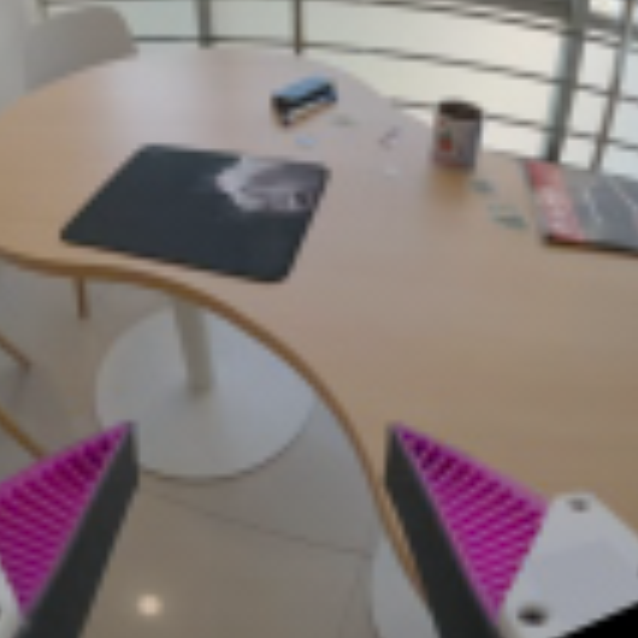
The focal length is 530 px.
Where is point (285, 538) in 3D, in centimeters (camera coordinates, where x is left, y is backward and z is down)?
(6.2, -111.0, 49.6)

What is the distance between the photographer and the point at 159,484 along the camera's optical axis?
118.2cm

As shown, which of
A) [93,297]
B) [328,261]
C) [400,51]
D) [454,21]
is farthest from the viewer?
[400,51]

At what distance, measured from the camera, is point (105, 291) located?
1621 mm

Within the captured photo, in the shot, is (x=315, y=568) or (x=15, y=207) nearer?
(x=15, y=207)

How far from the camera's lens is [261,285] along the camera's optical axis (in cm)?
56.0

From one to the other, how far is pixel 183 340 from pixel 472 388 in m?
0.871

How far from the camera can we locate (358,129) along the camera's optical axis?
2.705 feet

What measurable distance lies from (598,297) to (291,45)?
1.761 meters

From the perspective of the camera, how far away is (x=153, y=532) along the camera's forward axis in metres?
1.093

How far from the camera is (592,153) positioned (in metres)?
1.912

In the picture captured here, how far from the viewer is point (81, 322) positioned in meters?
1.530

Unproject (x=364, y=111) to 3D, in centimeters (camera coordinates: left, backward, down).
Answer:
(-8.5, -87.1, -35.9)

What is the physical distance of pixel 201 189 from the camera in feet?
2.229

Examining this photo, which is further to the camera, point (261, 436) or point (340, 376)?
point (261, 436)

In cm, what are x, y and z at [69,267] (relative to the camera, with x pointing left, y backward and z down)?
(29.6, -57.7, -5.5)

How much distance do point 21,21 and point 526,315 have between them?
250.7cm

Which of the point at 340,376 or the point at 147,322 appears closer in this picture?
the point at 340,376

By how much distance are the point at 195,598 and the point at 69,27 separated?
160.4 centimetres

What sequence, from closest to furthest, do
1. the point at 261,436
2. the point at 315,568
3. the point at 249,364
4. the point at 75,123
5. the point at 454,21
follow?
the point at 75,123
the point at 315,568
the point at 261,436
the point at 249,364
the point at 454,21

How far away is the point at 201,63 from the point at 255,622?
48.09 inches

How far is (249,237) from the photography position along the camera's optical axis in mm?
609

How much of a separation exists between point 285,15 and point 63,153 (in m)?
1.492
